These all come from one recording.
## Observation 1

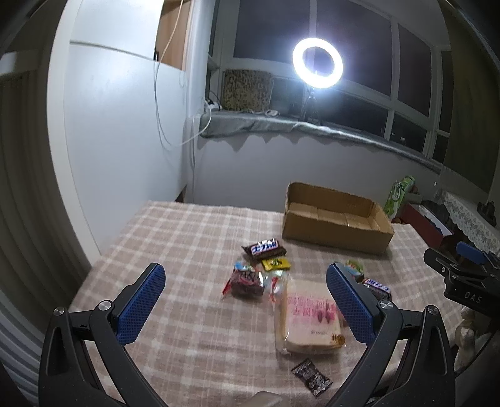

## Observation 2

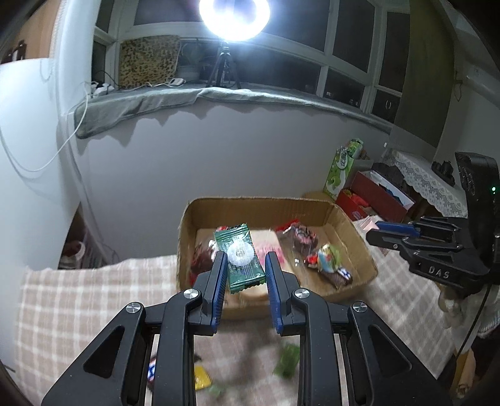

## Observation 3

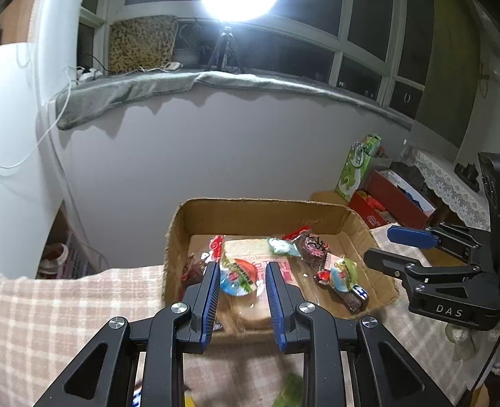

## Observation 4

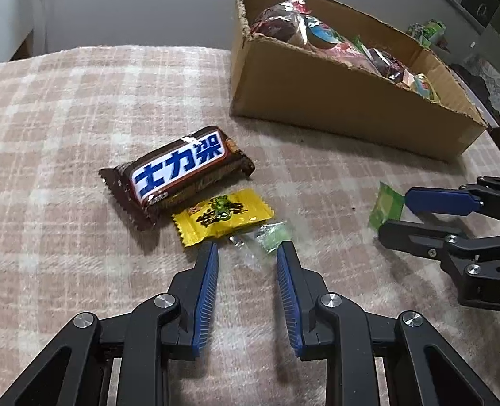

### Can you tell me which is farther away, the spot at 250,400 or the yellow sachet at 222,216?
yellow sachet at 222,216

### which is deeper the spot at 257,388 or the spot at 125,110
spot at 125,110

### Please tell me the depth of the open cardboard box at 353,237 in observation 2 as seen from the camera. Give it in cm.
27.4

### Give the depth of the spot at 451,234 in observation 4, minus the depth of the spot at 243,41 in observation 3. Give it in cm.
-89.6

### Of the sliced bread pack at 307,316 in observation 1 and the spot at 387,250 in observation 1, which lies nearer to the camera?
sliced bread pack at 307,316 in observation 1

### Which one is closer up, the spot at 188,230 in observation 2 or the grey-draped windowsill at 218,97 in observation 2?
spot at 188,230 in observation 2

